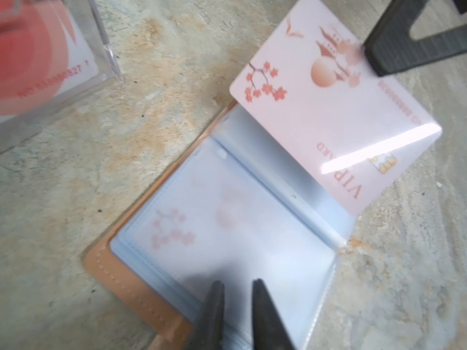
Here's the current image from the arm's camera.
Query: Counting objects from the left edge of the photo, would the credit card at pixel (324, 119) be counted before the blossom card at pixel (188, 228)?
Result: No
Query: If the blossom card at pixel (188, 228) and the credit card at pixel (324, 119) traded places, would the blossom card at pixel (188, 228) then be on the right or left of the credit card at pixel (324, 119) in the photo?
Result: Right
